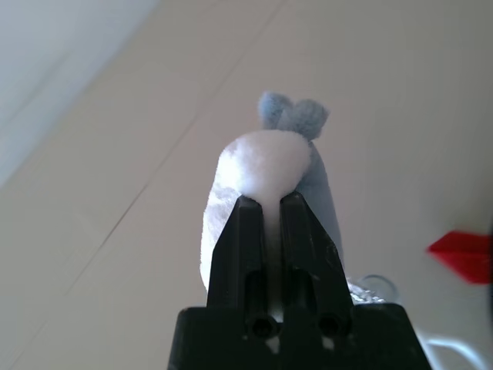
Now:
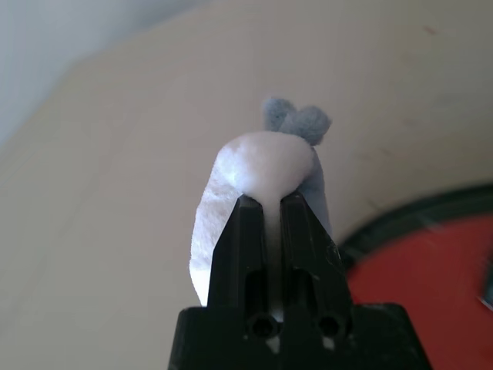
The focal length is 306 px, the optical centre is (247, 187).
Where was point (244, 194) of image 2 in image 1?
moved
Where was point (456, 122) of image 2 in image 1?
out of view
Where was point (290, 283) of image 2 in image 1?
on the gripper
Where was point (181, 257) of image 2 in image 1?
[340, 151]
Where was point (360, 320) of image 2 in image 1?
on the gripper
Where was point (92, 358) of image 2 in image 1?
hidden
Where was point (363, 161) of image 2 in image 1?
out of view
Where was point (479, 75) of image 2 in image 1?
out of view
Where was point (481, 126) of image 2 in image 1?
out of view
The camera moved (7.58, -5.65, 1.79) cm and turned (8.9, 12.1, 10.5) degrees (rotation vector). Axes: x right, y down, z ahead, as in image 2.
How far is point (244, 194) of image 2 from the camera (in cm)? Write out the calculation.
Match in image 1: it moved, so can't triangulate
Depth by eye ≈ 11.8 cm
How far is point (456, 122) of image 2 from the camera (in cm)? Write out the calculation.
Match in image 1: out of view, so can't triangulate
Depth by eye ≈ 20.7 cm
